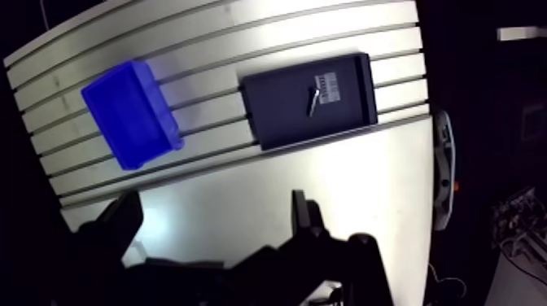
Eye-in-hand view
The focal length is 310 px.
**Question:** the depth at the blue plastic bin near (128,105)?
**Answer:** 50.2 centimeters

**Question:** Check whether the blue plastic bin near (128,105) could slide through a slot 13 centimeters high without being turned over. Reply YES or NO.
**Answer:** YES

